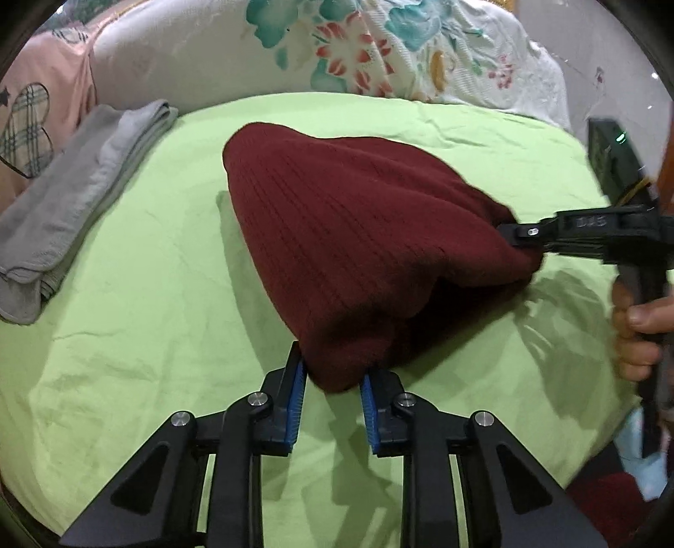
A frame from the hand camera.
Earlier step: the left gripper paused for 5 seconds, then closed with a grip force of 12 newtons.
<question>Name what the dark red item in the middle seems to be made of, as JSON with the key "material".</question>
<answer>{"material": "knitted fabric"}</answer>
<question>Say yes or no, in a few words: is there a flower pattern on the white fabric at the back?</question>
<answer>Yes, there is.</answer>
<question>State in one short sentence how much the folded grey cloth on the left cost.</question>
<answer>The photo can't tell me what the grey cloth cost.</answer>
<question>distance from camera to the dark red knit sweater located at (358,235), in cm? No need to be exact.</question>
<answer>10 cm</answer>
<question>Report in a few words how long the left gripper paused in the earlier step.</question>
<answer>5 seconds</answer>
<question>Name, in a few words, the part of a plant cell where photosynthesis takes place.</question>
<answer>The chloroplast</answer>
